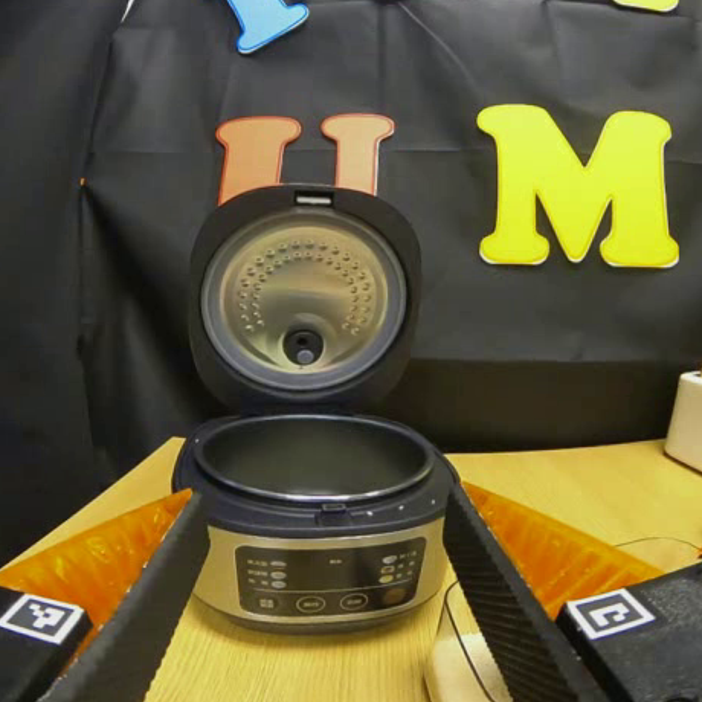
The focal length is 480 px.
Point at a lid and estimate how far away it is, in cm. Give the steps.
Pixel: (307, 251)
Edges: (189, 297), (414, 297)
Apparent size = 414 - 189 = 225 px
True size: about 20.0 cm
Distance = focal length * true size / apparent size = 480 * 20.0 / 225 = 42.7 cm
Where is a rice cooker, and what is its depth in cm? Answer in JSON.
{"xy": [286, 510], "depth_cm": 26.0}
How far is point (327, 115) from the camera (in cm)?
76.6
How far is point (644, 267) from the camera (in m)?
0.63
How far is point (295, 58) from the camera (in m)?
0.79
